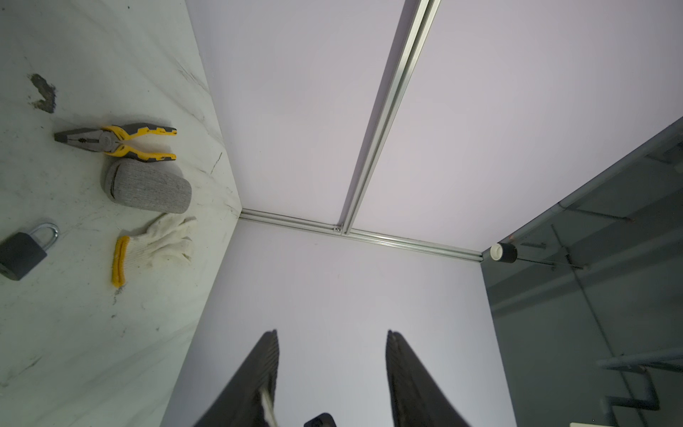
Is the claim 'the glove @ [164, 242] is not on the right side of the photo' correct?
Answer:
Yes.
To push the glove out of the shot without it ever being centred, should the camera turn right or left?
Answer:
Right.
